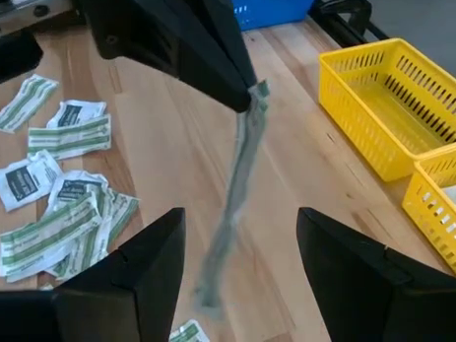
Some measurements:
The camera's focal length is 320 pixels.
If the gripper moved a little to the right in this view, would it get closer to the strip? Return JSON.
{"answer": "no"}

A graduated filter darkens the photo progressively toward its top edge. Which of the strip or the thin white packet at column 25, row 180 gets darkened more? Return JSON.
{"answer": "the strip"}

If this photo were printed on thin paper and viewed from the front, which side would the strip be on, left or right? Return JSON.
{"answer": "left"}

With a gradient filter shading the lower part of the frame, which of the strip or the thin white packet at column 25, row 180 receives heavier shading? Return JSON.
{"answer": "the thin white packet"}

